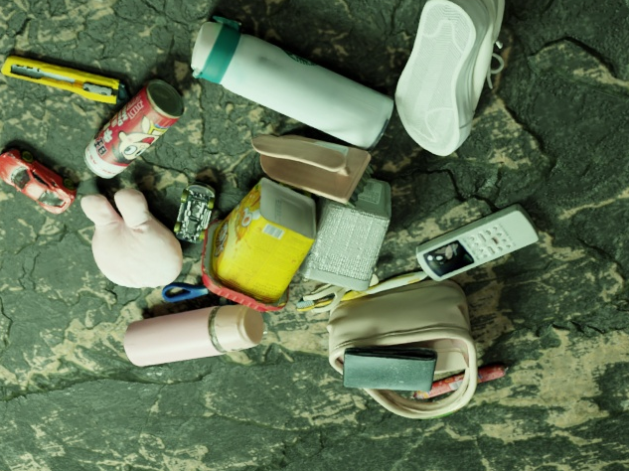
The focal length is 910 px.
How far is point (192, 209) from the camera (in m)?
1.13
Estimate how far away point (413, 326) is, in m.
1.21
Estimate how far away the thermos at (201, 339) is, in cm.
125.8
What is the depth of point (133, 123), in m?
1.04
